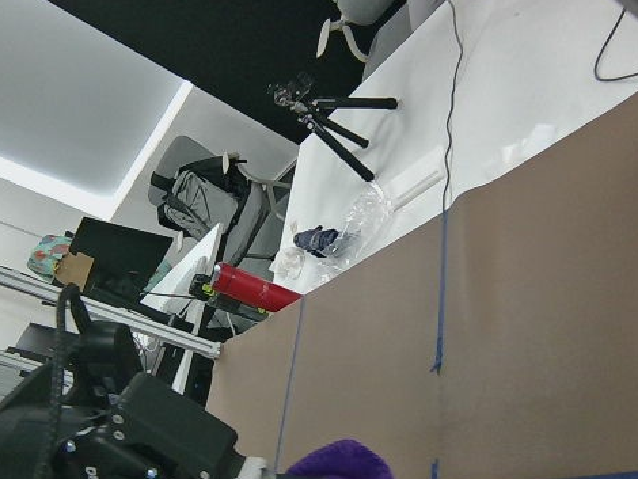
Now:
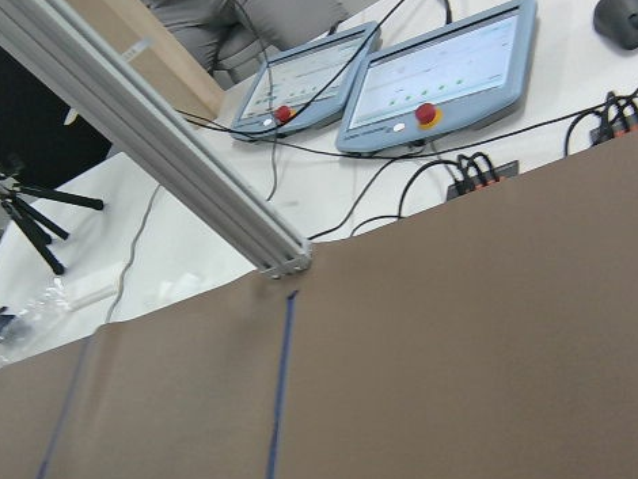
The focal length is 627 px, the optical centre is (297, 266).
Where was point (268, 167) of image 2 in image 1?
out of view
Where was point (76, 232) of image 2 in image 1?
[374, 138]
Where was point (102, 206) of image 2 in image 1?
[396, 104]
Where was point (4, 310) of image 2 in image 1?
[321, 227]
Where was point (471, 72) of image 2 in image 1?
out of view
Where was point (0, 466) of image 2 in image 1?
[386, 352]
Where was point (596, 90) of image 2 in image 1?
out of view
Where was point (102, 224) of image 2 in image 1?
[400, 121]
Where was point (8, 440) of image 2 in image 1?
[386, 328]
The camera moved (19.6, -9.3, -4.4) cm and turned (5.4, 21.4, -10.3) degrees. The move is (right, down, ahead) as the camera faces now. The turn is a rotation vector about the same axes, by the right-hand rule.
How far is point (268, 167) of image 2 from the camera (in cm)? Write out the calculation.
Match in image 1: out of view, so can't triangulate
Depth by eye ≈ 114.0 cm
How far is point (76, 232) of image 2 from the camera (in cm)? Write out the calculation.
Match in image 1: (374, 138)
Lens distortion: small
Without the rotation = (374, 138) rotated by (-5.4, -21.4, 10.3) degrees = (155, 192)
Parallax in x = 155 − 76 = 79 px
Pixels from centre = 155 − 297 = -142 px
Depth = (focal length × move right − pixels from centre × move ahead) / parallax = (627 × 19.6 − (-142) × (-4.4)) / 79 = (12289.2 − 624.8) / 79 = 11664.4 / 79 = 147.7 cm
